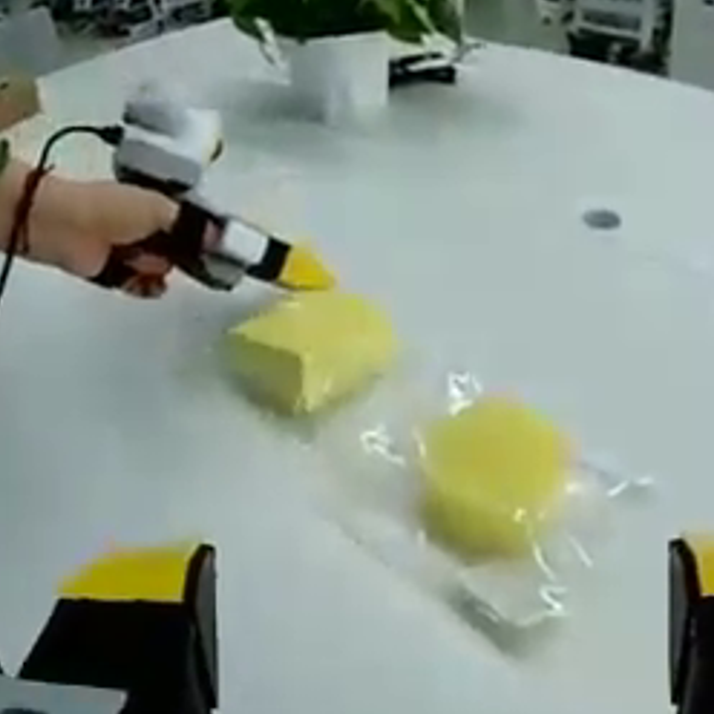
The span of the bagged yellow block at (x=312, y=349) from edge to edge is 0.108 meters.
